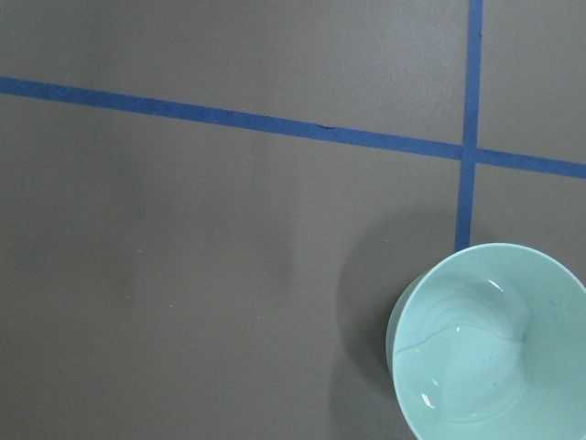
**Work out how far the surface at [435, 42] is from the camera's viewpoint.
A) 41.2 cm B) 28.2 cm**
B) 28.2 cm

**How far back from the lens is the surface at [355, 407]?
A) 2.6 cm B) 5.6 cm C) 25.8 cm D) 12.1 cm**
C) 25.8 cm

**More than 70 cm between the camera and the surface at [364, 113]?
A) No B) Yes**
A) No

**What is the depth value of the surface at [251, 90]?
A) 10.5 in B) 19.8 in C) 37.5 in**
A) 10.5 in

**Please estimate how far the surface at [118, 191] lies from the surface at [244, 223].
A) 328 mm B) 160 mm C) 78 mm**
C) 78 mm

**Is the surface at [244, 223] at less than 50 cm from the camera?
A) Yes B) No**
A) Yes

